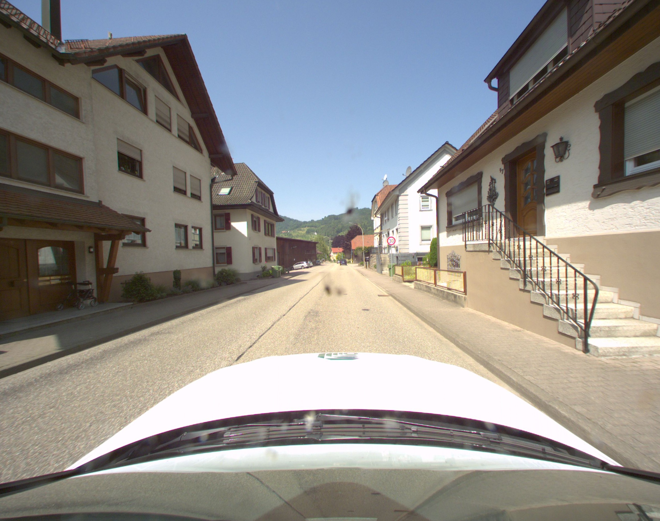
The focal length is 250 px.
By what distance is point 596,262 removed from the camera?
4316 mm

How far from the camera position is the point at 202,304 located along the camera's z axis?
29.5ft

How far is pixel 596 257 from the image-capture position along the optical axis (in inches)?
170

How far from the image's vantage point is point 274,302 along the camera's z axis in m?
9.19

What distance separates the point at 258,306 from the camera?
27.7 ft

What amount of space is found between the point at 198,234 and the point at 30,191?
8098mm

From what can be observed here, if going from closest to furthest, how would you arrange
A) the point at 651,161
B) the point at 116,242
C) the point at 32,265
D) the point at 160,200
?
1. the point at 651,161
2. the point at 32,265
3. the point at 116,242
4. the point at 160,200

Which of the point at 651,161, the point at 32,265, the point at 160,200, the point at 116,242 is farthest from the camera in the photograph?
the point at 160,200

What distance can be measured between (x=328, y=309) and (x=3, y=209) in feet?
24.5

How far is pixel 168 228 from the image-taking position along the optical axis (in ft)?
39.0

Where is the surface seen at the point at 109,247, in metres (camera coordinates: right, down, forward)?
(-8.07, -0.42, 8.86)

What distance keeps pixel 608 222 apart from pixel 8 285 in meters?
13.1

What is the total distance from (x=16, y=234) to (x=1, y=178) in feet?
4.34

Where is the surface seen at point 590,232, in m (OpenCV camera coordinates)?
(4.64, -0.47, 4.49)

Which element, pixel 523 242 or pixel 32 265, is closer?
pixel 523 242

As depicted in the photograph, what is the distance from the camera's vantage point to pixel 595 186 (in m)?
4.30

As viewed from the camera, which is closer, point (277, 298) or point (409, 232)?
point (277, 298)

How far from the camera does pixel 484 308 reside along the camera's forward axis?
595 centimetres

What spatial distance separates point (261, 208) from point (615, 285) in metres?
22.3

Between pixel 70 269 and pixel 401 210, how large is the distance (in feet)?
62.5

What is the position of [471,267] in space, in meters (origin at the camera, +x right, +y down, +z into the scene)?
(3.62, 0.22, 6.50)

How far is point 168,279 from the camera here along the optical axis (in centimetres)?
1183

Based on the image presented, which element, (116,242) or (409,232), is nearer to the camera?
(116,242)
